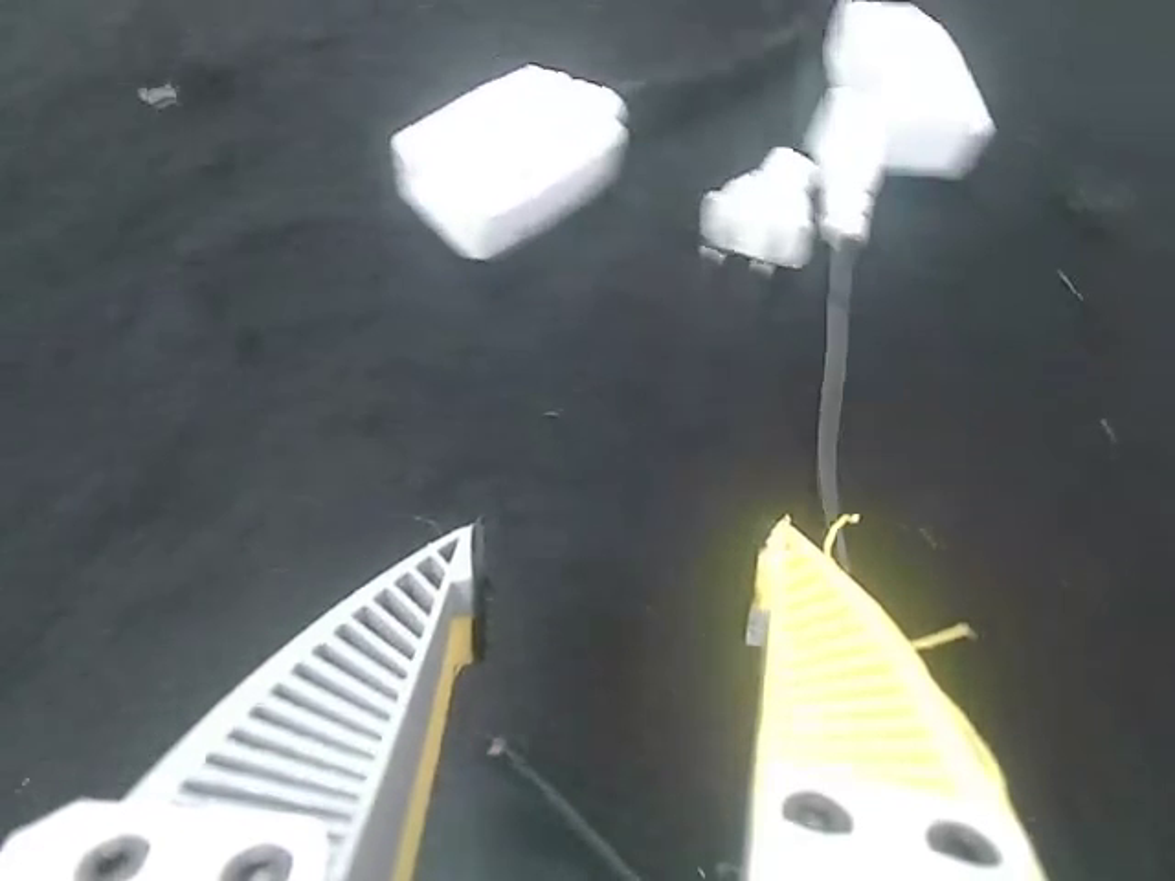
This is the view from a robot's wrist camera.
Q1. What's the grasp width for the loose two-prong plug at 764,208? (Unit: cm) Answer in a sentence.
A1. Width-wise, the loose two-prong plug at 764,208 comes in at 3.0 cm.

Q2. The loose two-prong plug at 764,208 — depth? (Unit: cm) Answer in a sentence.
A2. The range from the camera to the loose two-prong plug at 764,208 is 22.0 cm.

